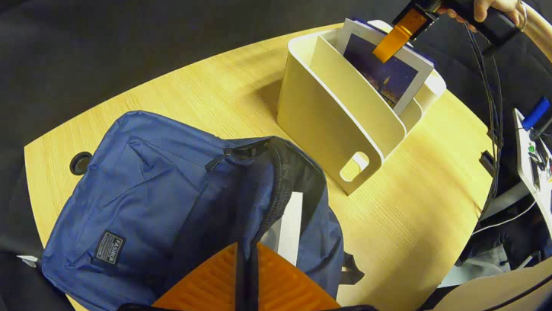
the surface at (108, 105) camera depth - 0.414 m
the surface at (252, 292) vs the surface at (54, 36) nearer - The surface at (252, 292)
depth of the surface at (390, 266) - 0.364 m
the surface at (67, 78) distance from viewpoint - 0.293 m
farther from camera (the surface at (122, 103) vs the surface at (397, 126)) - The surface at (122, 103)
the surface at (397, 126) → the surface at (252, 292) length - 0.354 m
